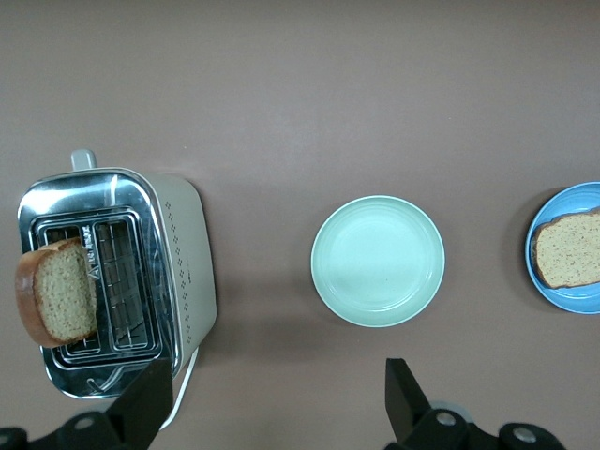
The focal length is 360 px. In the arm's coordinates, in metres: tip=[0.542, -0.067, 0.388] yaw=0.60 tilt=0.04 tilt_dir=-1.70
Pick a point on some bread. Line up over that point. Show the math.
Bread: pixel (54, 292)
Where the gripper would land: (303, 239)
Offset right in the image ≈ -0.240 m
Offset up in the image ≈ -0.018 m
Image right, in the arm's axes = (cos(yaw), sin(yaw)) = (cos(0.60), sin(0.60)) = (0.825, 0.565)
Image up, in the arm's axes = (-sin(yaw), cos(yaw)) = (-0.565, 0.825)
Move = offset right · image right + offset up · image up = -0.240 · (0.825, 0.565) + (-0.018) · (-0.565, 0.825) = (-0.188, -0.150) m
Goal = tip + move = (0.542, -0.067) + (-0.188, -0.150) = (0.354, -0.217) m
Distance to move = √((-0.188)² + (-0.150)²) = 0.241 m
Lined up before the move (within 0.02 m)? 0.241 ≥ 0.02, so no
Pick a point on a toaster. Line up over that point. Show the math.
Toaster: pixel (138, 224)
Where the gripper would land: (303, 239)
Offset right in the image ≈ -0.166 m
Offset up in the image ≈ 0.046 m
Image right, in the arm's axes = (cos(yaw), sin(yaw)) = (cos(0.60), sin(0.60)) = (0.825, 0.565)
Image up, in the arm's axes = (-sin(yaw), cos(yaw)) = (-0.565, 0.825)
Move = offset right · image right + offset up · image up = -0.166 · (0.825, 0.565) + 0.046 · (-0.565, 0.825) = (-0.163, -0.056) m
Goal = tip + move = (0.542, -0.067) + (-0.163, -0.056) = (0.379, -0.123) m
Distance to move = √((-0.163)² + (-0.056)²) = 0.172 m
Lined up before the move (within 0.02 m)? 0.172 ≥ 0.02, so no
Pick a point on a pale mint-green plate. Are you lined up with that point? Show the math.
Pale mint-green plate: pixel (378, 260)
Where the gripper would land: (303, 239)
Offset right in the image ≈ 0.115 m
Offset up in the image ≈ -0.034 m
Image right, in the arm's axes = (cos(yaw), sin(yaw)) = (cos(0.60), sin(0.60)) = (0.825, 0.565)
Image up, in the arm's axes = (-sin(yaw), cos(yaw)) = (-0.565, 0.825)
Move = offset right · image right + offset up · image up = 0.115 · (0.825, 0.565) + (-0.034) · (-0.565, 0.825) = (0.114, 0.037) m
Goal = tip + move = (0.542, -0.067) + (0.114, 0.037) = (0.656, -0.030) m
Distance to move = √(0.114² + 0.037²) = 0.120 m
Lined up (within 0.02 m)? 0.120 ≥ 0.02, so no
